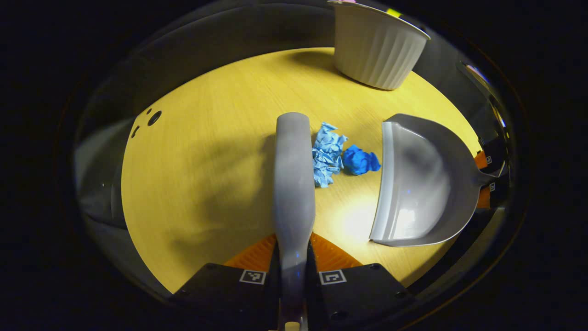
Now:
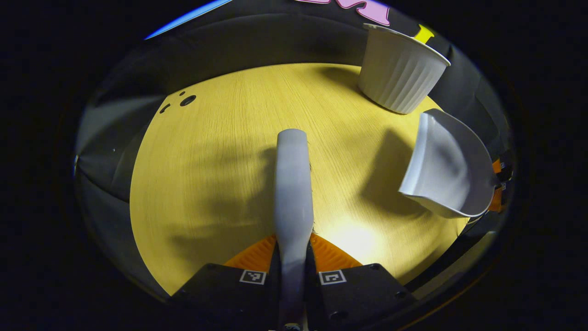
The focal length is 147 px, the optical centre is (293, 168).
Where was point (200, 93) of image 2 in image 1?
[166, 107]
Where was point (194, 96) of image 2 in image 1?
[159, 112]
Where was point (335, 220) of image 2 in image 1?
[336, 230]
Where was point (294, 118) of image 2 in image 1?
[266, 114]
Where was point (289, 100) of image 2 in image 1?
[258, 95]
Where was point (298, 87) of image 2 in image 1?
[267, 78]
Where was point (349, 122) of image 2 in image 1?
[332, 108]
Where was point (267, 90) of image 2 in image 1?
[232, 88]
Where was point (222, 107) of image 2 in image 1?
[188, 118]
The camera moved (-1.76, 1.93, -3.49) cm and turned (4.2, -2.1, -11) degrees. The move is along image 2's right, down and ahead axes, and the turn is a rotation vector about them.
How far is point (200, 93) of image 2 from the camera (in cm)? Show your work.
Same point in image 1: (166, 107)
Lens distortion: too large to triangulate
Estimated depth ≈ 29.8 cm
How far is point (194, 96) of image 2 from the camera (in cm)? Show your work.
Same point in image 1: (159, 112)
Lens distortion: too large to triangulate
Estimated depth ≈ 29.2 cm
